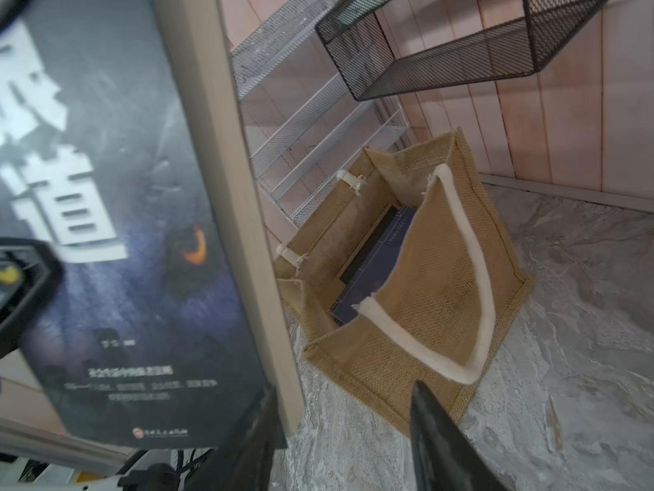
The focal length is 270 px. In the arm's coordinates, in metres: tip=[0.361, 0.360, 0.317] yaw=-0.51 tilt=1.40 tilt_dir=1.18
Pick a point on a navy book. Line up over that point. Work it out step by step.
Navy book: at (376, 263)
Spot straight below the gripper: below the image
Error right in the image ≈ -0.050 m
Error up in the image ≈ 0.227 m
Image right, in the arm's axes = (cos(yaw), sin(yaw)) = (cos(-0.51), sin(-0.51)) = (0.873, -0.488)
Image up, in the arm's axes = (-sin(yaw), cos(yaw)) = (0.488, 0.873)
Move = error right × image right + error up × image up = -0.050 × (0.873, -0.488) + 0.227 × (0.488, 0.873) = (0.067, 0.223) m
Target = tip + move = (0.361, 0.360) + (0.067, 0.223) = (0.428, 0.583) m
Distance to move = √(0.067² + 0.223²) = 0.233 m
Lined up to begin with (within 0.02 m)? 0.233 ≥ 0.02, so no
